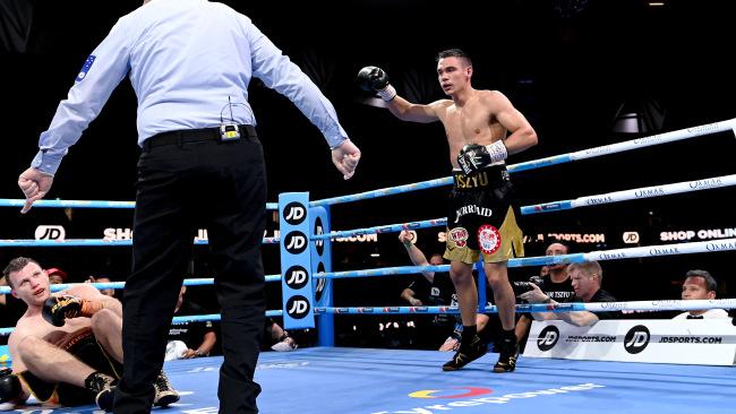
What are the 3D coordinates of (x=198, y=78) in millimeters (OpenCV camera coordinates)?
(-383, -290, 1682)

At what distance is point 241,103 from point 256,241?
324 millimetres

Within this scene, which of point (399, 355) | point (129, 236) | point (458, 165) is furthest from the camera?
point (129, 236)

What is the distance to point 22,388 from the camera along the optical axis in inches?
98.7

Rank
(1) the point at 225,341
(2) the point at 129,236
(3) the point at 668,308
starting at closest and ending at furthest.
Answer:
1. (1) the point at 225,341
2. (3) the point at 668,308
3. (2) the point at 129,236

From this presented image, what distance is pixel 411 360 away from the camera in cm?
347

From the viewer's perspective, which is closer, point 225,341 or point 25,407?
point 225,341

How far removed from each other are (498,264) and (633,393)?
2.88ft

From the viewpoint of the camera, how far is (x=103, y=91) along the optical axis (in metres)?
1.72

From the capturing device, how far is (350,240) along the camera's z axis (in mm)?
9453

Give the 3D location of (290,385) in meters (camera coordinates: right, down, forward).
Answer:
(-0.29, 0.66, 2.76)

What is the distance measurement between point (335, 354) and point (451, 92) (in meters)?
1.57

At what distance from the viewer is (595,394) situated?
2.23 m

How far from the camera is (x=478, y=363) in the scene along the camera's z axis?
3.24 metres

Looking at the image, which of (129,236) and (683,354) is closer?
(683,354)

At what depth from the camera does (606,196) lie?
2.86m

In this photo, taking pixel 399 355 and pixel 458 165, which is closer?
pixel 458 165

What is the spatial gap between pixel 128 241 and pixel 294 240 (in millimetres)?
971

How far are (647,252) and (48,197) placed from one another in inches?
255

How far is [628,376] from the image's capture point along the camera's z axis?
8.54 ft

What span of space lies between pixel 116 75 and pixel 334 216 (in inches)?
325

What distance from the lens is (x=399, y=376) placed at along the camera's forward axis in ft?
9.46

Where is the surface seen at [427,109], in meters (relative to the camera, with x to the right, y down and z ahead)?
(0.27, -0.45, 3.40)
